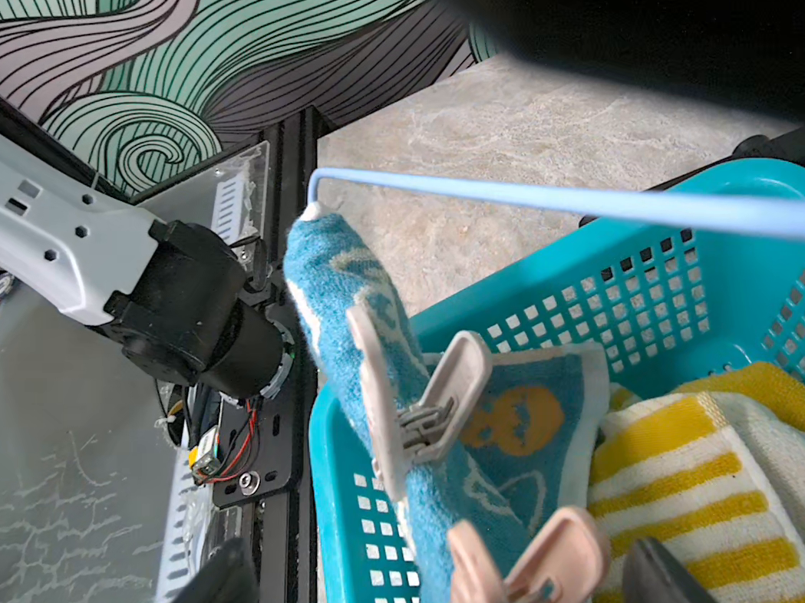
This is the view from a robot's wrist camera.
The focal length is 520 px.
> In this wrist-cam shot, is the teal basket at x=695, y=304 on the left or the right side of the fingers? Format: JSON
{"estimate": "right"}
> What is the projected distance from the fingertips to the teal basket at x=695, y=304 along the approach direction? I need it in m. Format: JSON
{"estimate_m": 0.189}
